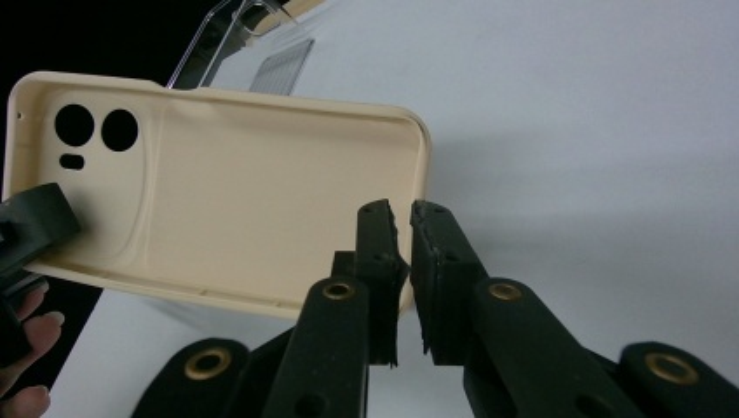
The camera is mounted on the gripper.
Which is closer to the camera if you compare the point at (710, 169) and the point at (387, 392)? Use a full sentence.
In the comparison between the point at (710, 169) and the point at (387, 392), the closer to the camera is the point at (710, 169).

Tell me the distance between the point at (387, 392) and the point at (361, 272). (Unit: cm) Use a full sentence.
The real-world distance between the point at (387, 392) and the point at (361, 272) is approximately 10.9 cm.

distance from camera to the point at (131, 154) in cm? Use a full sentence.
The camera sees the point at (131, 154) at a depth of 15.5 cm.

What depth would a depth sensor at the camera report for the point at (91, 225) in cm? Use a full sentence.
The point at (91, 225) lies at roughly 15.7 cm from the camera.

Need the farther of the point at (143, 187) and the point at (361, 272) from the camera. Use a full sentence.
In this photo, of the point at (143, 187) and the point at (361, 272), the more distant one is the point at (143, 187).

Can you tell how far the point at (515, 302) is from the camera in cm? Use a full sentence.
From where the picture was taken, the point at (515, 302) is about 6.8 cm away.

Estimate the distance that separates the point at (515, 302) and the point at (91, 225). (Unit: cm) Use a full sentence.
The direct distance between the point at (515, 302) and the point at (91, 225) works out to 16.8 cm.

